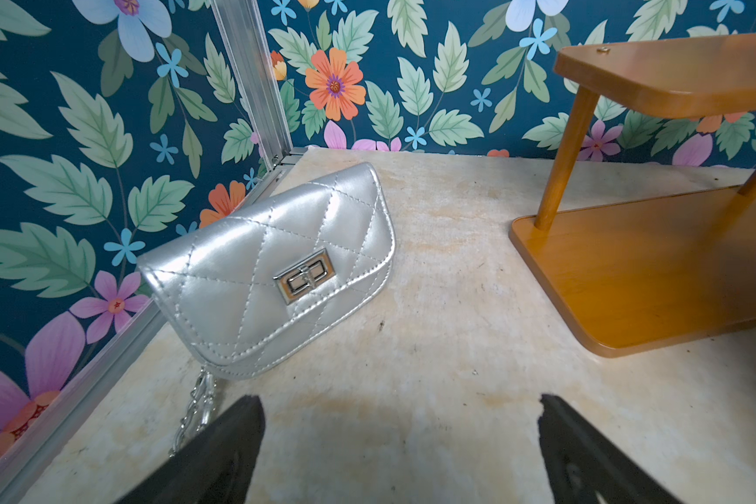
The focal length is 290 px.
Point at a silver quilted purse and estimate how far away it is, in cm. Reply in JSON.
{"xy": [257, 282], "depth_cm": 16.3}
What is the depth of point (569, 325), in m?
0.211
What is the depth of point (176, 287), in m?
0.138
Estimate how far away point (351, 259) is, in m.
0.197
